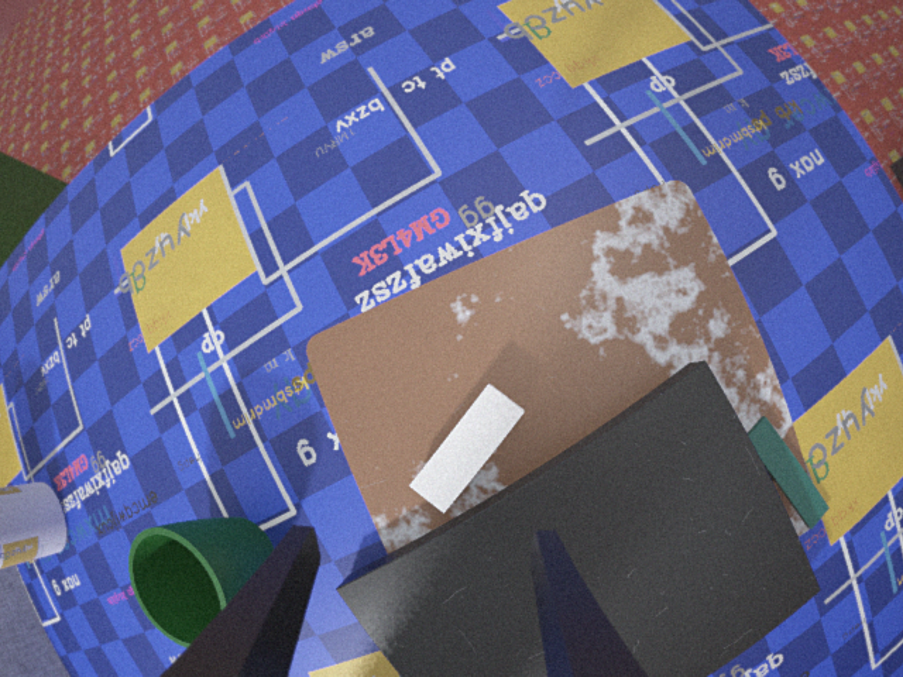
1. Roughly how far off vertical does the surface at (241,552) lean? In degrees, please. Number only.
8
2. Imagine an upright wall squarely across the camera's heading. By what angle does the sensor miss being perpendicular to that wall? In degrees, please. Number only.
10
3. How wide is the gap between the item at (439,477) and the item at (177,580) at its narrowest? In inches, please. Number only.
4.5
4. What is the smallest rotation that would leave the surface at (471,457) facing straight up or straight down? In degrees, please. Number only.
0
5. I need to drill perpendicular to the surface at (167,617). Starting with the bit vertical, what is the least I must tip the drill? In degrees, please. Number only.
86
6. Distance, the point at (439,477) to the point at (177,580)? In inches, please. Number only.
7.9
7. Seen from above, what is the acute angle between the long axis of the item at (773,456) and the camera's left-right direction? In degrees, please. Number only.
49
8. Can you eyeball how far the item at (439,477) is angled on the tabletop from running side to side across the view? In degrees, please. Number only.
52
